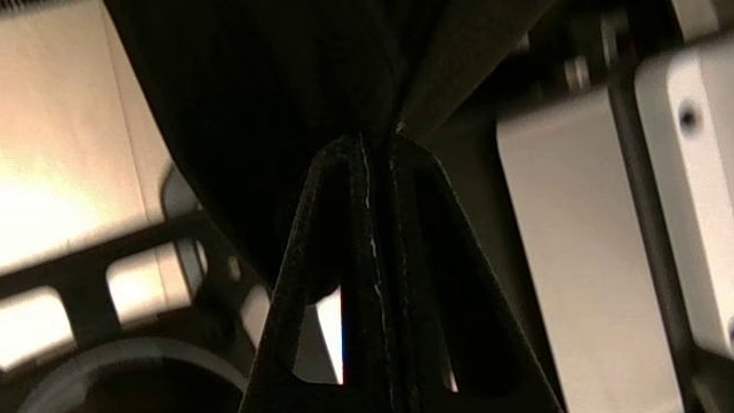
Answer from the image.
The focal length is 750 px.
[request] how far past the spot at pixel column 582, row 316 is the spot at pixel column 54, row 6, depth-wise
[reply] 40.2 centimeters.
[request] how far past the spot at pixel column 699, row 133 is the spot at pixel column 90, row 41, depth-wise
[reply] 41.8 centimeters.
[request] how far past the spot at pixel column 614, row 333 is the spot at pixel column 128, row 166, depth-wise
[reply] 44.2 centimeters.
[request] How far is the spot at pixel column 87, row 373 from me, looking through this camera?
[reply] 22.3 centimeters.
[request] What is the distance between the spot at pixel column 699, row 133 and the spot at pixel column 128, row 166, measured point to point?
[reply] 58.0 centimeters.
